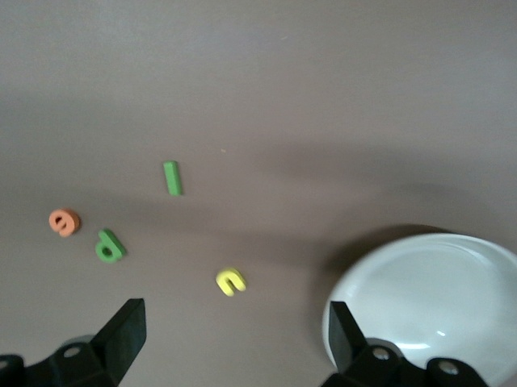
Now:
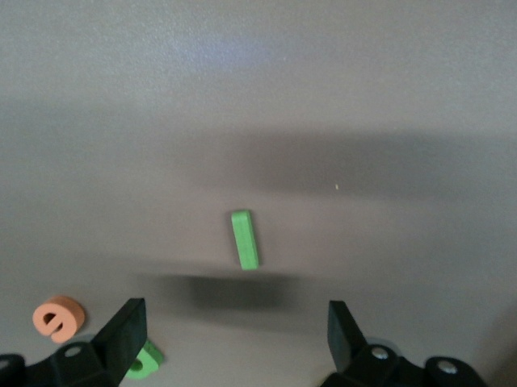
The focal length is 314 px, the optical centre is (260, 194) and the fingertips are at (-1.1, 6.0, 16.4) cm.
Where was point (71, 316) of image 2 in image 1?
[71, 220]
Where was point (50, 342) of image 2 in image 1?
[58, 236]
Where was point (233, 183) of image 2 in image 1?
[165, 145]
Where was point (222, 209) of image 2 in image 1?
[158, 159]
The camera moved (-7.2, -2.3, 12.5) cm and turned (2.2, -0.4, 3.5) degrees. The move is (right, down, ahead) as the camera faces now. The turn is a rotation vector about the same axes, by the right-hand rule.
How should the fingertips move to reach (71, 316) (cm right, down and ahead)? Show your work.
Match in image 1: (71, 220)
Lens distortion: small
Without the rotation = (71, 220) rotated by (-2.2, 0.4, -3.5) degrees = (75, 243)
Shift in y = 243 − 316 = -73 px
Pixels from centre = 243 − 194 = 49 px
Depth = (focal length × move down − pixels from centre × move ahead) ÷ shift = (314 × (-2.3) − 49 × 12.5) ÷ (-73) = (-722.2 − 612.5) ÷ (-73) = -1334.7 ÷ (-73) = 18.3 cm
Right of the camera ≈ -11.2 cm
Down from the camera ≈ 7.2 cm
From the fingertips = (right, down, depth) − fingertips = (-11.2, 7.2, 18.3) − (-1.1, 6.0, 16.4) = (-10.1, 1.2, 1.9) cm
If I closed now, would that point be between the fingertips? no
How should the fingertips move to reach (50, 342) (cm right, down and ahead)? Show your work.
Match in image 1: (58, 236)
Lens distortion: small
Without the rotation = (58, 236) rotated by (-2.2, 0.4, -3.5) degrees = (63, 260)
Shift in y = 260 − 342 = -82 px
Pixels from centre = 260 − 194 = 66 px
Depth = (focal length × move down − pixels from centre × move ahead) ÷ shift = (314 × (-2.3) − 66 × 12.5) ÷ (-82) = (-722.2 − 825) ÷ (-82) = -1547.2 ÷ (-82) = 18.9 cm
Right of the camera ≈ -12.8 cm
Down from the camera ≈ 9.0 cm
From the fingertips = (right, down, depth) − fingertips = (-12.8, 9.0, 18.9) − (-1.1, 6.0, 16.4) = (-11.7, 3.0, 2.5) cm
If I closed now, would that point be between the fingertips? no
